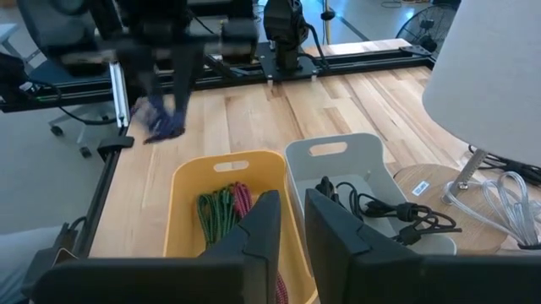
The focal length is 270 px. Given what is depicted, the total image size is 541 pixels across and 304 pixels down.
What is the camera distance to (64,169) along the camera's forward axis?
1648 mm

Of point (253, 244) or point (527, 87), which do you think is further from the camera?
point (527, 87)

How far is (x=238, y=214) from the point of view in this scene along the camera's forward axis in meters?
0.357

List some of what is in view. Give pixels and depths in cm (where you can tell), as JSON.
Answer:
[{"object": "yellow bin", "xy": [225, 165], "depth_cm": 38.6}, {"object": "blue cable", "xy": [165, 127]}]

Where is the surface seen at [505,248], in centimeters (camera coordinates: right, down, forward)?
(28.6, 11.4, 32.5)

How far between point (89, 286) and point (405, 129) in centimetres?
56.5

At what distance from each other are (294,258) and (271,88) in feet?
1.415

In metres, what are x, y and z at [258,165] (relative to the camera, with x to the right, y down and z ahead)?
(-0.013, 0.017, 0.381)

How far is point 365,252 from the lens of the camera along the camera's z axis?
0.197 feet

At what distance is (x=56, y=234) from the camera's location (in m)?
0.347

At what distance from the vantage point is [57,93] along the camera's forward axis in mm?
638

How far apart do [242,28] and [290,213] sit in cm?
21.1

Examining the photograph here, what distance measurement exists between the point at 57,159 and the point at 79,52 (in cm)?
189.7

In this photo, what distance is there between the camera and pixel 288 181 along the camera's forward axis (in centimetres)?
34.8

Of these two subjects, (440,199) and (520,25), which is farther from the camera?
(440,199)

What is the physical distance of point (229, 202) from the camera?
0.368m

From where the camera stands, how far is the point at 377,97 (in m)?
0.606

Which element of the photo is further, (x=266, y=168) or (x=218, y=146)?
(x=218, y=146)
